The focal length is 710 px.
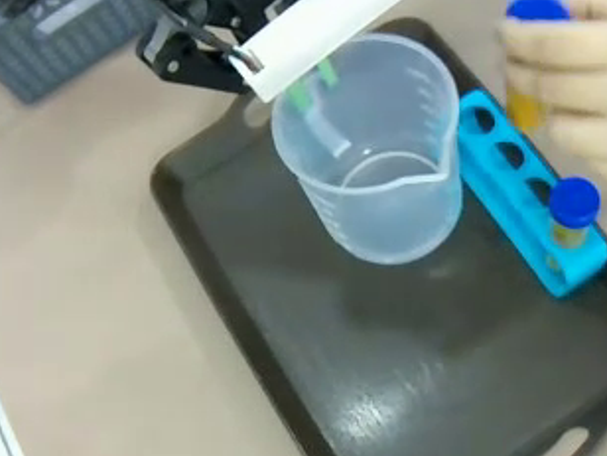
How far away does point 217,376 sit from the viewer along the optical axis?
570 millimetres

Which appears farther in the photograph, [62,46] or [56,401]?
[62,46]

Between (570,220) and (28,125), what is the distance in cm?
54.0

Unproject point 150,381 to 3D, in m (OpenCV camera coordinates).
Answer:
(-0.129, 0.126, 0.579)

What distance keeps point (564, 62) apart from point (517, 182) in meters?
0.203

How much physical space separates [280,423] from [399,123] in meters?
0.254

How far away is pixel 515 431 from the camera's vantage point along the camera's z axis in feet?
1.651

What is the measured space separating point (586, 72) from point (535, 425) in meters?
0.290

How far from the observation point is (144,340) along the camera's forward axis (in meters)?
0.594

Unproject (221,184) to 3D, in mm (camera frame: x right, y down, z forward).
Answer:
(-72, -39, 630)

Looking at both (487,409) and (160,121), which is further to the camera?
(160,121)

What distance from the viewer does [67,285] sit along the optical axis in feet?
2.060

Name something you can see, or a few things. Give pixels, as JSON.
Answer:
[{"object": "blue rack", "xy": [535, 202]}]

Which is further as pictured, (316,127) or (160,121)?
(160,121)

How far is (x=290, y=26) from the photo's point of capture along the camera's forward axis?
227 mm

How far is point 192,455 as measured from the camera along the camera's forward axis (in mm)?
549

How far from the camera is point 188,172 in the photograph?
0.636 metres

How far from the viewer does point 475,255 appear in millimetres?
560
